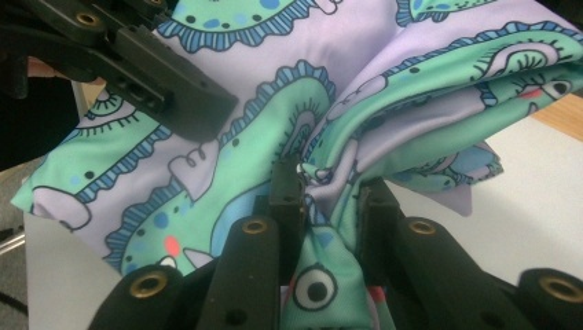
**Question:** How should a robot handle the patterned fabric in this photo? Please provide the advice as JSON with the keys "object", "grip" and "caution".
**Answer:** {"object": "patterned fabric", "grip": "Pinch a fold firmly but gently between the fingertips.", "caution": "Move slowly and avoid snagging or overstretching the material."}

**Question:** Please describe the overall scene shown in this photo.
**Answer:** Black mechanical gripper fingers extend from the bottom of the view, and another black mechanical device is visible at the upper left. Between them is a soft lavender item printed with green and blue cartoon creatures, bunched into folds above a pale surface.

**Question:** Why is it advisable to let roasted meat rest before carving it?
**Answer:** Resting helps the meat retain more of its juices when it is carved.

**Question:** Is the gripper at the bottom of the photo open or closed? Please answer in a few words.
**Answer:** Mostly closed, pinching material.

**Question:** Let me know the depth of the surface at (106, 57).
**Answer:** Around 8.8 cm.

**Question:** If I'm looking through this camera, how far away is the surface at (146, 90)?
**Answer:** Around 9.1 cm.

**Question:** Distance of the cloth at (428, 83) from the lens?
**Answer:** Around 8.3 cm.

